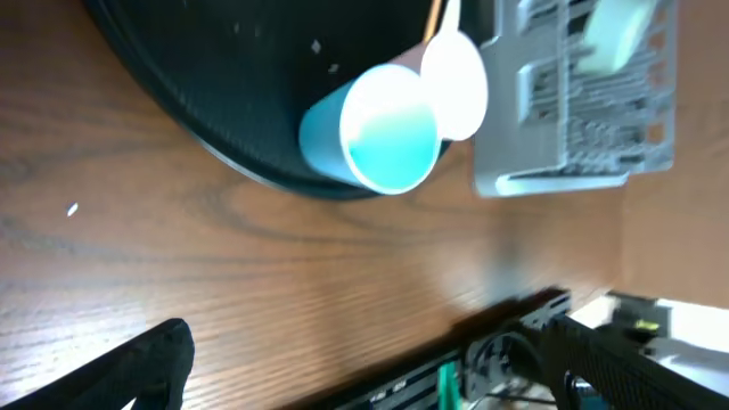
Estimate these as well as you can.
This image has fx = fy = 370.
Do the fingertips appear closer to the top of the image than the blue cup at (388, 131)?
No.
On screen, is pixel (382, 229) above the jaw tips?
Yes.
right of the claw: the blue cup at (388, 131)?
Yes
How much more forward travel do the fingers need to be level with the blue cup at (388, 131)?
Approx. 0.196 metres.
